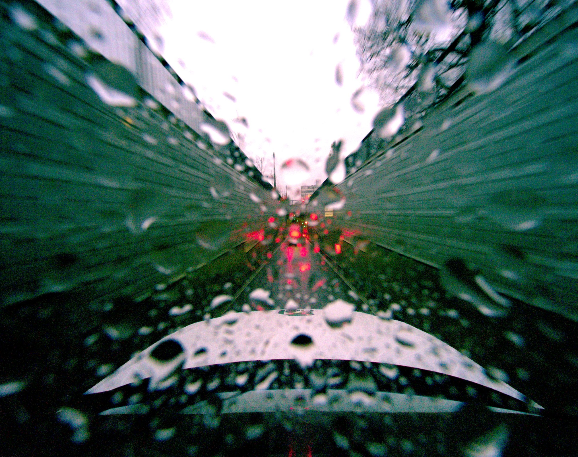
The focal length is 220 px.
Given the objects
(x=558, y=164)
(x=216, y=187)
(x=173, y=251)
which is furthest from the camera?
(x=216, y=187)

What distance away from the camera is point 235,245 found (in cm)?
755

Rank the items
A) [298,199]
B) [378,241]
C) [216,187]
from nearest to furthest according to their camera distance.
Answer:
[216,187]
[378,241]
[298,199]

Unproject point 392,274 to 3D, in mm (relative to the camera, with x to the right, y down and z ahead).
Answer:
(2840, 1334, 6176)

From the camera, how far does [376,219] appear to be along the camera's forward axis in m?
7.13

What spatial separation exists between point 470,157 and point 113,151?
490cm

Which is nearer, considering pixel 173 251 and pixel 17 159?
pixel 17 159

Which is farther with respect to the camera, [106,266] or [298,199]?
[298,199]

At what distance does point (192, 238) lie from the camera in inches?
175

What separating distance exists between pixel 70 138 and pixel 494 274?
5166 millimetres

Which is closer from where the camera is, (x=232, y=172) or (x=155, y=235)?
(x=155, y=235)

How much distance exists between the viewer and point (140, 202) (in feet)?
9.80

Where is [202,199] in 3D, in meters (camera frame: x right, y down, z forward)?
(-2.09, -0.63, 4.99)

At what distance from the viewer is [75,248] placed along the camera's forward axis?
2.08 m

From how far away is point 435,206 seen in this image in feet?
13.7

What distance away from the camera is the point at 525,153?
250cm

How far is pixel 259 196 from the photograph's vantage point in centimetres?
1322

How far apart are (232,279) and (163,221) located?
144 inches

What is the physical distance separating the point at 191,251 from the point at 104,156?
234cm

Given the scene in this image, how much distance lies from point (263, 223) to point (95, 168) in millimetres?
11918

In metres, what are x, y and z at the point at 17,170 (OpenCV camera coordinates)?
(-2.14, -0.44, 1.68)

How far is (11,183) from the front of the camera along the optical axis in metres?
1.63

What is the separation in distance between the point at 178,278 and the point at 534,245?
5056 mm
